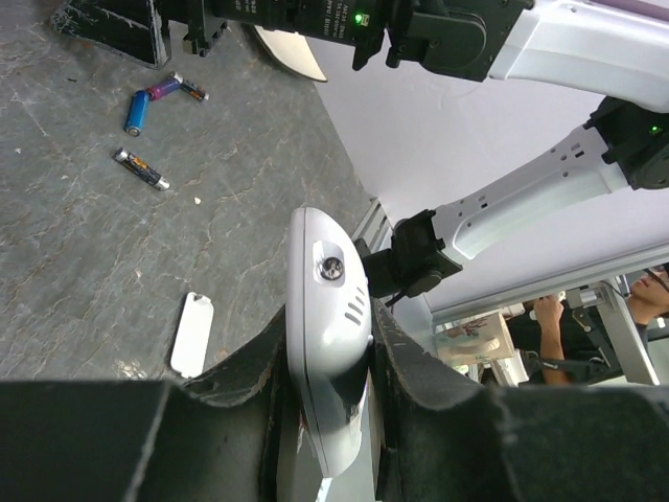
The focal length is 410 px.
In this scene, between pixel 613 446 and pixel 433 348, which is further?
pixel 433 348

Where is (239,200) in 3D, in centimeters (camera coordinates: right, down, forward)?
(-10.1, -5.1, 40.9)

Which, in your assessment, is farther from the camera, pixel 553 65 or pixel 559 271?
pixel 559 271

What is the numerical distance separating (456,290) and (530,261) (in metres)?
0.16

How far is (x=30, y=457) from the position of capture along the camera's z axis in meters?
0.03

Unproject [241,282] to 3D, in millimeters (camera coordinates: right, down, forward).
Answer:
(-89, 28, 369)

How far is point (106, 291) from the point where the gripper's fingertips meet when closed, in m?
0.17

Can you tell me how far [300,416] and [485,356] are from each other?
2.458 feet

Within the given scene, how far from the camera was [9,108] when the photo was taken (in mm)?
234

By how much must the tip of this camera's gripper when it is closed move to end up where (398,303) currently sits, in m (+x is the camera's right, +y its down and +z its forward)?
(0.104, 0.072, 0.573)

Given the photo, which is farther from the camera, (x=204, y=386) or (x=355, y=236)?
(x=355, y=236)

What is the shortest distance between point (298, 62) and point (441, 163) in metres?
0.32

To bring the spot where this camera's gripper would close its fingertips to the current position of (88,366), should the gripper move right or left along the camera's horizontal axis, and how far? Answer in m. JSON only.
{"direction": "left", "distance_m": 0.138}

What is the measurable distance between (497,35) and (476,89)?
0.49m

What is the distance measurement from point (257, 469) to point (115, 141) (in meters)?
0.30

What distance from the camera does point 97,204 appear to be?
0.866 feet

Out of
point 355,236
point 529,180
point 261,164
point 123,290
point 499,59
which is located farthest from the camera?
point 355,236

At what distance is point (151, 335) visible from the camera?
267mm

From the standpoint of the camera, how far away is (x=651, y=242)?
2.490 ft

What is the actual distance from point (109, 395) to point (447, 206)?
490 mm

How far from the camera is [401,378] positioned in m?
0.08

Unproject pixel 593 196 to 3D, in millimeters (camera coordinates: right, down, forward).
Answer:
(259, -57, 418)

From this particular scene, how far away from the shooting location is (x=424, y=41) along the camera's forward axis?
0.26 meters

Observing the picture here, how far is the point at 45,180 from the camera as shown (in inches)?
9.37

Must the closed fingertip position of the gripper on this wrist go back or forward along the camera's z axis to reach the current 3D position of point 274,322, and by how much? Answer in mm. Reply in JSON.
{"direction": "back", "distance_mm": 34}

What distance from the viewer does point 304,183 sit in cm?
56.1

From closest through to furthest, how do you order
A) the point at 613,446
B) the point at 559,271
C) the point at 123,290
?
the point at 613,446 < the point at 123,290 < the point at 559,271
